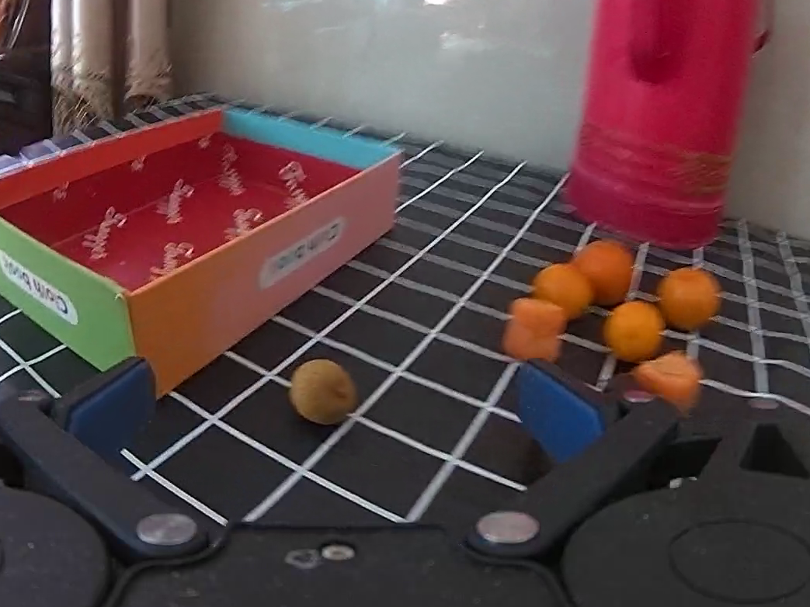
**Question:** Would denying that the brown round fruit at <325, 391> is to the right of the tall pink thermos be a mistake?
**Answer:** no

**Question:** In a depth image where larger numbers mean farther from the camera, which would have the smaller value, the brown round fruit at <325, 391> or the tall pink thermos?
**Answer:** the brown round fruit

**Question:** In a depth visualization where nearer surfaces are drawn brighter, which would appear darker, the tall pink thermos or the brown round fruit at <325, 391>?
**Answer:** the tall pink thermos

**Question:** If the red-lined cardboard box at <191, 236> were shoved to the right across the picture, would it head toward the middle or the edge?
**Answer:** the middle

**Question:** Counting sideways only, which of the tall pink thermos or the brown round fruit at <325, 391> sits farther from the right side of the frame?
**Answer:** the brown round fruit

